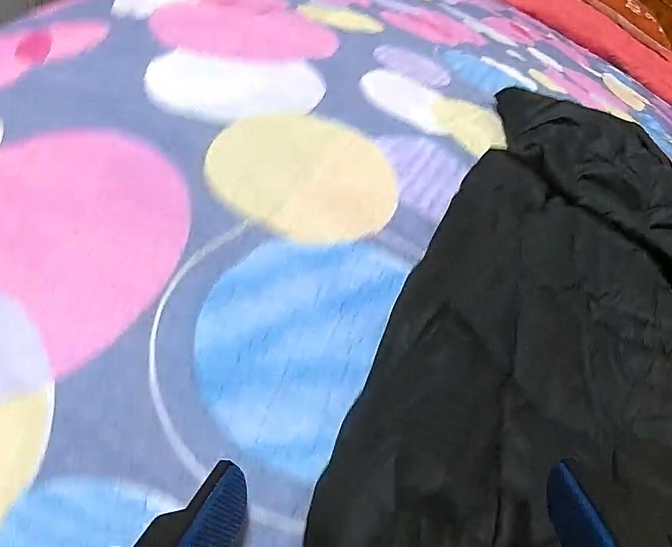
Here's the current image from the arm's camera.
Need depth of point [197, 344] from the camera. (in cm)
It's 16.0cm away.

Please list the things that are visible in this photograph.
The view contains a black garment-like item, a circle-patterned cloth, some red fabric and two gripper fingertips.

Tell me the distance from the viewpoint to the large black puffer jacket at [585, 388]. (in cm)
Roughly 16.1cm from the viewpoint.

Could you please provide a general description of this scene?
A dark fabric item, resembling a garment, lies on a greyish-blue cloth patterned with pink, blue, yellow, white and lilac circles. Red fabric is visible in the upper right corner, and two gripper fingertips appear at the bottom edge.

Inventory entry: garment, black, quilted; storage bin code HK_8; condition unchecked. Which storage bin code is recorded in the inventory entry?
Bin code HK_8.

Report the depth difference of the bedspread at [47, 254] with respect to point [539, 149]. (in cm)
Roughly -11.8cm.

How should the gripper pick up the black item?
Pinch a loose fold and lift gently.

